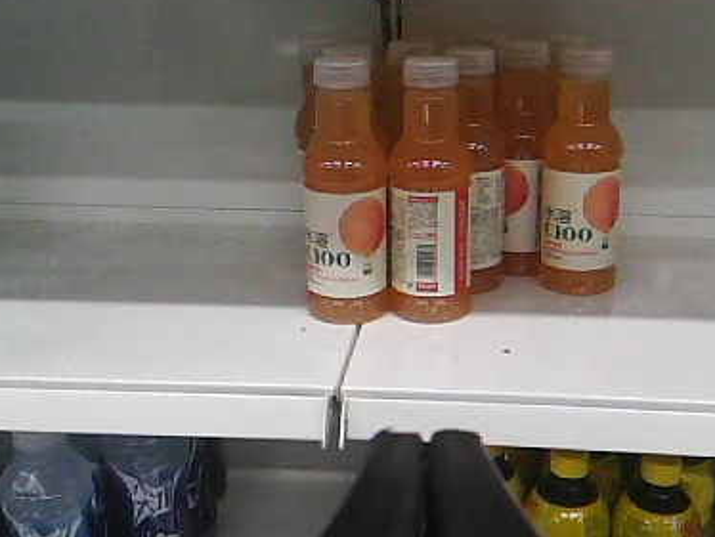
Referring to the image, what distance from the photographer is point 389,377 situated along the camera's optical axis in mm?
644

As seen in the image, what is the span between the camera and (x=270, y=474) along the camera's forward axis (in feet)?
3.486

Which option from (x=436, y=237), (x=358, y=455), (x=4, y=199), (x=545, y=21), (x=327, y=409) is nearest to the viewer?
(x=327, y=409)

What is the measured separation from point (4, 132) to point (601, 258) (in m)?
0.594

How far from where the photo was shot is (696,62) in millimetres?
847

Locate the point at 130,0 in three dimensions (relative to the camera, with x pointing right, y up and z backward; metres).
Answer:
(-0.210, 0.249, -0.901)

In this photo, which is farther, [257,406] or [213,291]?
[213,291]

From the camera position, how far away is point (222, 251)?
88.3cm

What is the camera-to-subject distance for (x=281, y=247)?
0.890 m

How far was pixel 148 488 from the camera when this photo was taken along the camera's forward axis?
0.838m

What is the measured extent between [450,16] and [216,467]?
513mm

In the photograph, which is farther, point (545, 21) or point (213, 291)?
point (545, 21)

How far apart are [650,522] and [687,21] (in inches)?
17.44

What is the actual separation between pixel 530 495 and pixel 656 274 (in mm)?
222

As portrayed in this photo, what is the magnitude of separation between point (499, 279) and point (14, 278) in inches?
16.26

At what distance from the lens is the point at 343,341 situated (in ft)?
2.285

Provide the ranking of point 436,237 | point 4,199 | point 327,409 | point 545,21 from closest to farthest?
1. point 327,409
2. point 436,237
3. point 545,21
4. point 4,199

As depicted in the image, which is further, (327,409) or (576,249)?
(576,249)

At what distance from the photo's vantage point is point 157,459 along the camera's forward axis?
0.838 metres

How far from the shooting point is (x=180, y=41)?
90.8 centimetres

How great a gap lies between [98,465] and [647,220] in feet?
1.799

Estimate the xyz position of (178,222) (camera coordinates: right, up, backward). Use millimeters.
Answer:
(-178, 46, -960)

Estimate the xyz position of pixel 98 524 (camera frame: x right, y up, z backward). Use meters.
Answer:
(-0.218, -0.217, -0.821)
